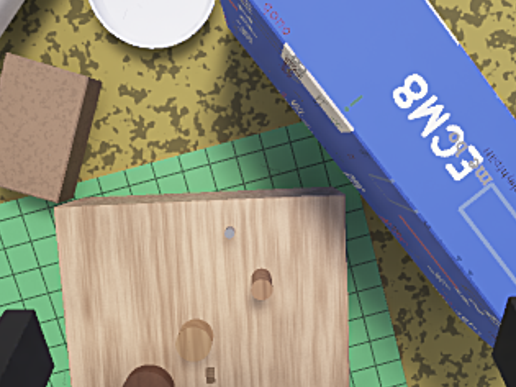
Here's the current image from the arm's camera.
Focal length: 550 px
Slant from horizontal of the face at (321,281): 0 degrees
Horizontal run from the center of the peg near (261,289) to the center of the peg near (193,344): 40 mm
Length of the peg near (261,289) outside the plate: 19 mm
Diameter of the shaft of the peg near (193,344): 16 mm
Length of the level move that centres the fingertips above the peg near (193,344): 54 mm
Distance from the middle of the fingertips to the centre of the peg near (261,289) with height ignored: 18 mm
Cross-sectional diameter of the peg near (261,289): 9 mm
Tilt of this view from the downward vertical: 5 degrees
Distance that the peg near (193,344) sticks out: 11 mm
